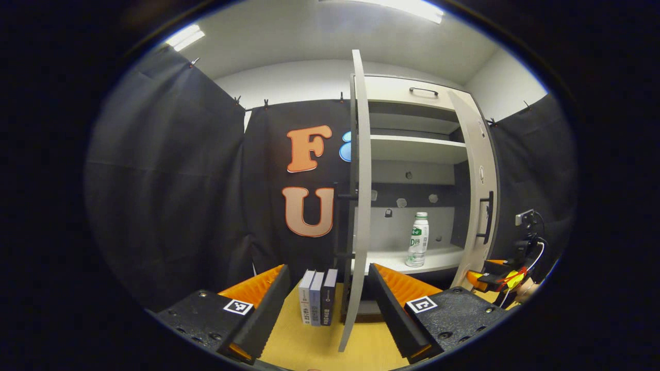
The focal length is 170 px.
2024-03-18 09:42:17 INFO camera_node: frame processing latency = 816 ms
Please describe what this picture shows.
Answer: A fisheye view shows two black and orange gripper fingers in front of an open pale cabinet, with upright books on a yellowish surface and dark curtains behind.
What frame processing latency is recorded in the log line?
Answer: 816 ms
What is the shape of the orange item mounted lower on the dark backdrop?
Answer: It is shaped like the capital letter U.
Distance of the bottle seen at x=417, y=239 from camera < 0.2 m? True or false?
Answer: False.
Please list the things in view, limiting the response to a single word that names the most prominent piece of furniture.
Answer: Cabinet
